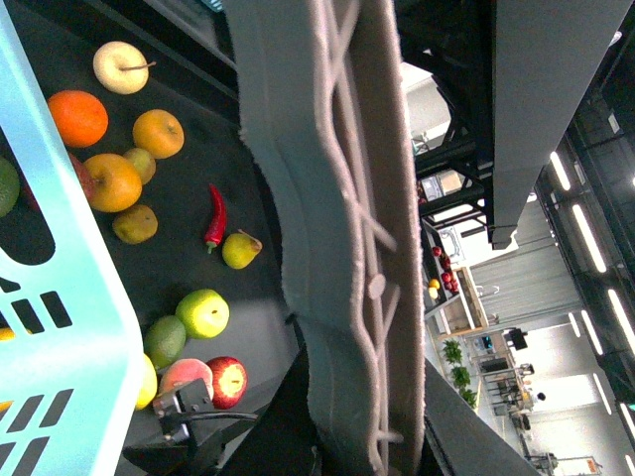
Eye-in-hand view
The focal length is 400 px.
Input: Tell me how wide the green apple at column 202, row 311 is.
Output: approx. 7.6 centimeters
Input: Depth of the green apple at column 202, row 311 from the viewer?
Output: approx. 61.9 centimeters
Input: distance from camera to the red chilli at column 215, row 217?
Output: approx. 79.9 centimeters
